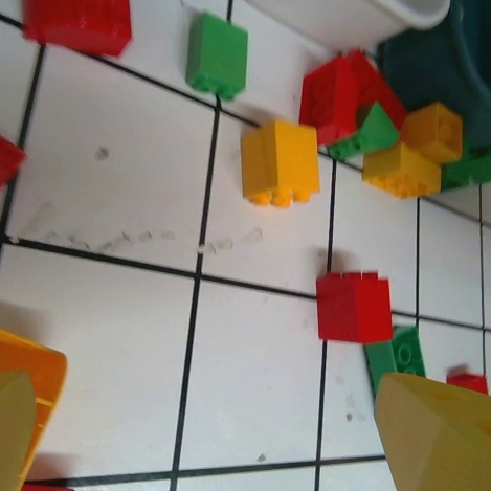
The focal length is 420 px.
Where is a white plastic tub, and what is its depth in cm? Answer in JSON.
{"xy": [343, 19], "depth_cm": 26.0}
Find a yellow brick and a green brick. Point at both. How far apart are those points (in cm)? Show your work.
Yellow brick: pixel (279, 151), depth ≈ 22.4 cm
Green brick: pixel (218, 43), depth ≈ 23.1 cm
Gap across the image ≈ 7.0 cm
Depth gap = 23.1 − 22.4 = 0.7 cm
Straight-line distance = √(gap across the image² + depth gap²) = √(7.0² + 0.7²) = 7.0 cm
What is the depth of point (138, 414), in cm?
20.0
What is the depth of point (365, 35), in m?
0.275
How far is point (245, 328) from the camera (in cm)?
23.7
